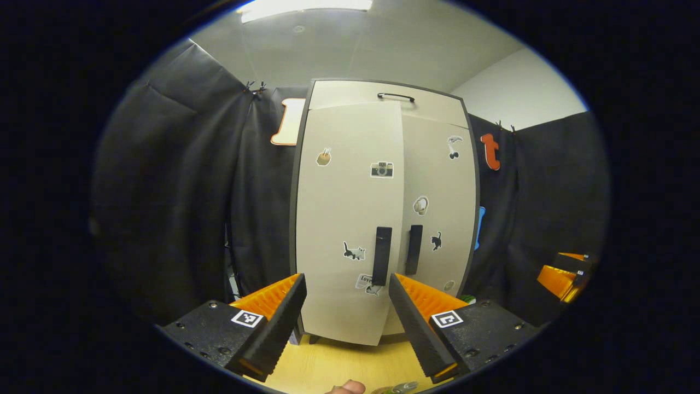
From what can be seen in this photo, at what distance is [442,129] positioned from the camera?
0.408 meters

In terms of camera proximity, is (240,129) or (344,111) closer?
(344,111)

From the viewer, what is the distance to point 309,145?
40.4 centimetres

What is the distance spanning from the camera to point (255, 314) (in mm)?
64

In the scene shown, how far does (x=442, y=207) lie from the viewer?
40.0 cm

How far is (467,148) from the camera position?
403 millimetres

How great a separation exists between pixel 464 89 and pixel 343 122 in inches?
86.63

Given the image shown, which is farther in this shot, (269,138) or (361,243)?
(269,138)

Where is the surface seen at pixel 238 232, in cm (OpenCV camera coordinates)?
(-52.3, 17.4, 69.3)

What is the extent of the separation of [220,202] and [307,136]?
0.532 metres

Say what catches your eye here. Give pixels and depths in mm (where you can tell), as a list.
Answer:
- dark vertical handle (381, 256)
- pale cabinet (383, 213): 378 mm

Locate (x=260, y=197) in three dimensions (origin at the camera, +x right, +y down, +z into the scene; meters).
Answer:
(-0.422, -0.016, 0.748)

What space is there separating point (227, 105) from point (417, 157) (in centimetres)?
82.8

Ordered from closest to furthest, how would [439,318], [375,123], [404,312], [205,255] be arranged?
[439,318] → [404,312] → [375,123] → [205,255]

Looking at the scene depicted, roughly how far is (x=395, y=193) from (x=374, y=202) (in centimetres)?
5.1

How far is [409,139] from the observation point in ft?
1.334

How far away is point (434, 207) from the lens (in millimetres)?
401

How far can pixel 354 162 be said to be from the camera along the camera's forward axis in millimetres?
388
